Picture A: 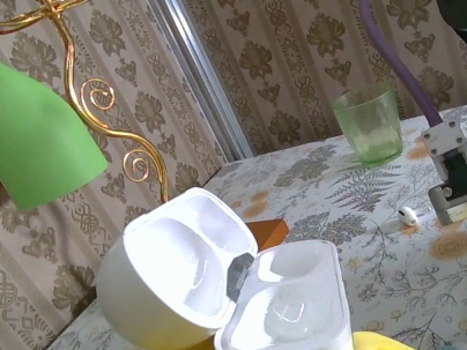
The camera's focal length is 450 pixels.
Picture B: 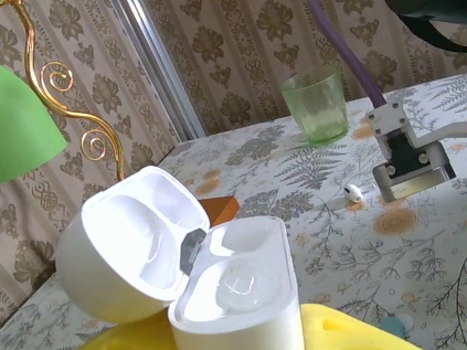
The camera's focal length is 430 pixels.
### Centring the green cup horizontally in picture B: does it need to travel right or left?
Left

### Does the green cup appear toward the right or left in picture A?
Right

